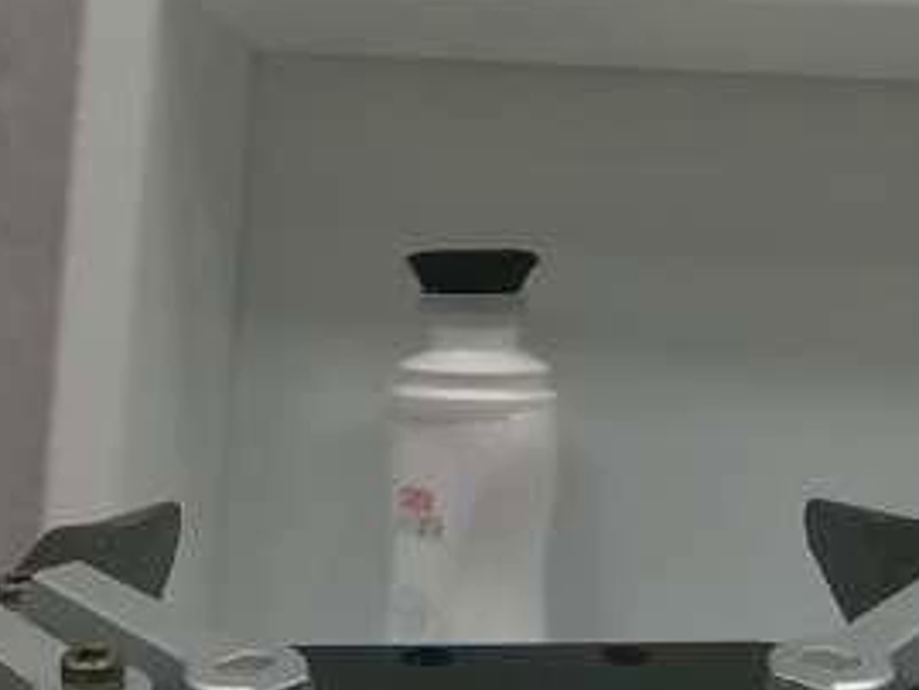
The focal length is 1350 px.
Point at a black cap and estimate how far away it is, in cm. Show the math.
Position in the image: (473, 271)
Endpoints: (415, 273), (531, 273)
Size in the image = 531 − 415 = 116 px
Actual size ≈ 2.9 cm
Distance from the camera = focal length × actual size / size in the image = 1350 × 2.9 / 116 = 33.8 cm
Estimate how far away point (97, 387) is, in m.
0.30
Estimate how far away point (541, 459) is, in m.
0.33
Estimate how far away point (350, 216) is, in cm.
39.6
